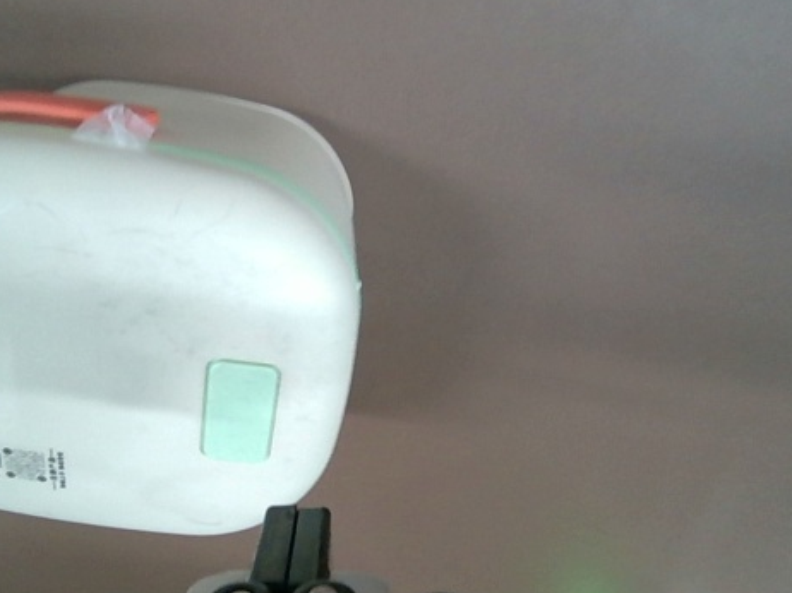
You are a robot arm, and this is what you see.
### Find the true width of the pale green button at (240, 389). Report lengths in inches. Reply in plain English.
The breadth of the pale green button at (240, 389) is about 1.0 inches.

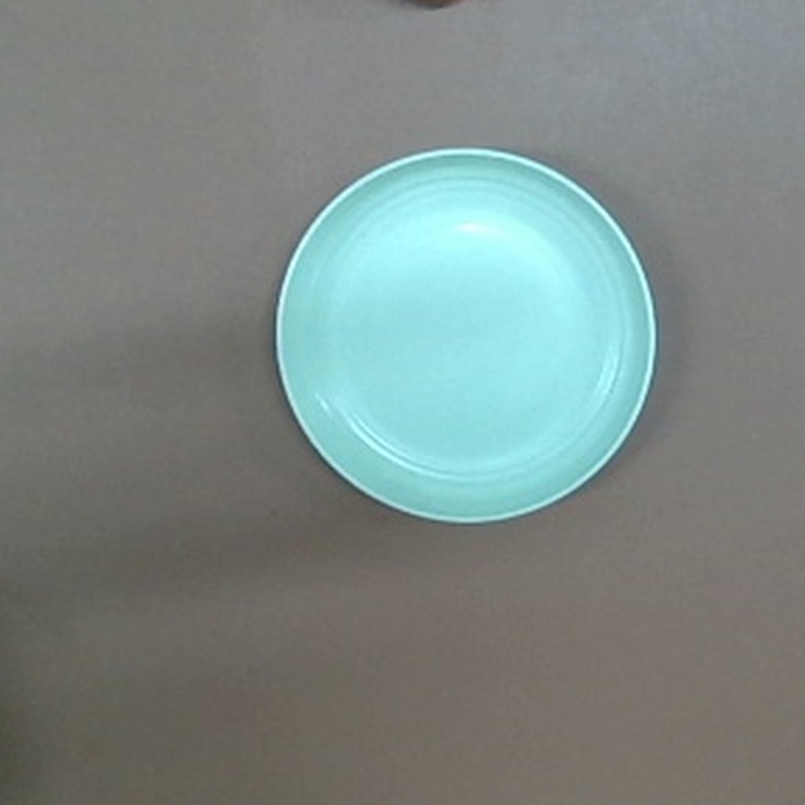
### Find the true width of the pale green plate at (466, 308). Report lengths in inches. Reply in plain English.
The breadth of the pale green plate at (466, 308) is about 7.8 inches.

